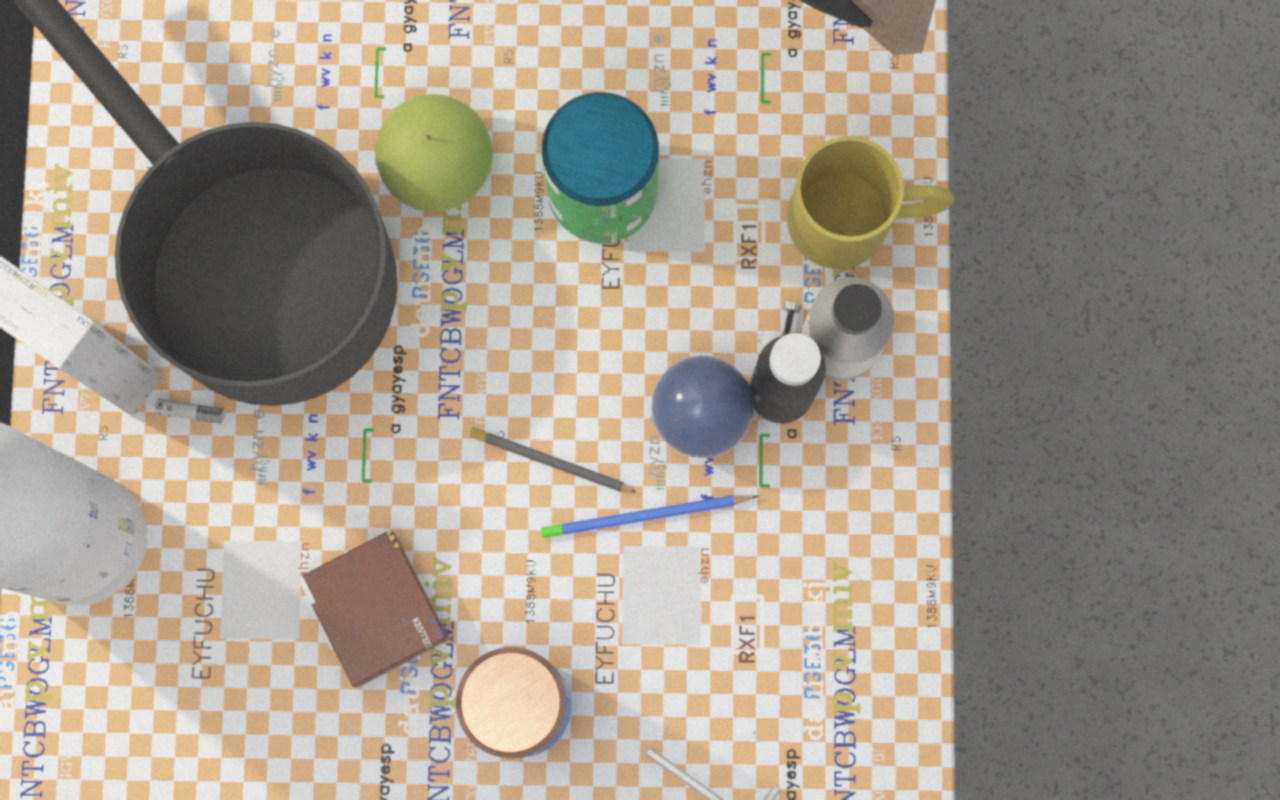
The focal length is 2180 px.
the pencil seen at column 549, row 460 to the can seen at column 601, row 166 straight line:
0.20 m
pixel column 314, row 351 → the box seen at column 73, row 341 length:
0.22 m
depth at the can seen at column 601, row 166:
1.36 m
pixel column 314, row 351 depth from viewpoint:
1.45 m
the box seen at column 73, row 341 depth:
1.26 m
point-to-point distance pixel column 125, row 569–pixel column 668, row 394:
0.37 m
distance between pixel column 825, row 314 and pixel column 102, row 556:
0.47 m
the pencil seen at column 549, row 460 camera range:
1.43 m
